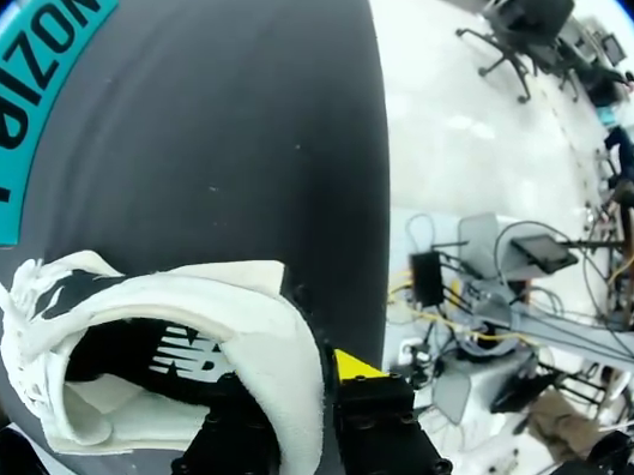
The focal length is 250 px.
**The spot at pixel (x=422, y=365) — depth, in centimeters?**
77.9

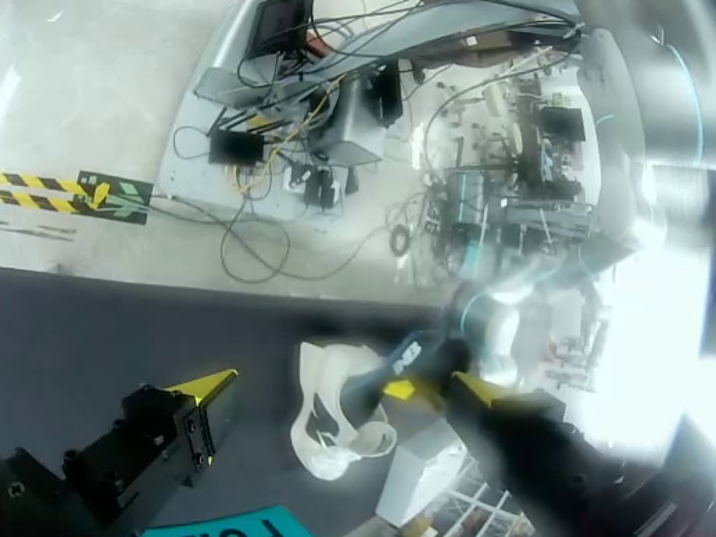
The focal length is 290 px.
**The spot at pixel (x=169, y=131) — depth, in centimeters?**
80.4

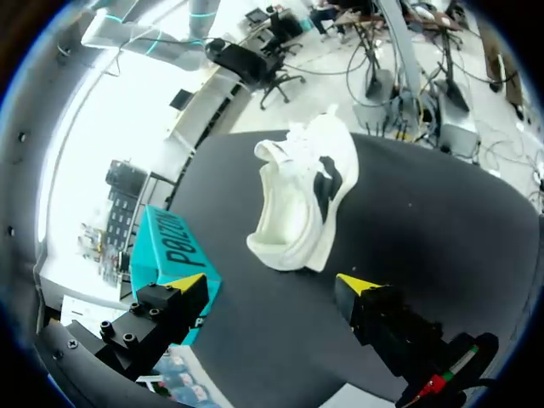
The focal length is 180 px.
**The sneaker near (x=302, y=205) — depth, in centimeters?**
23.0

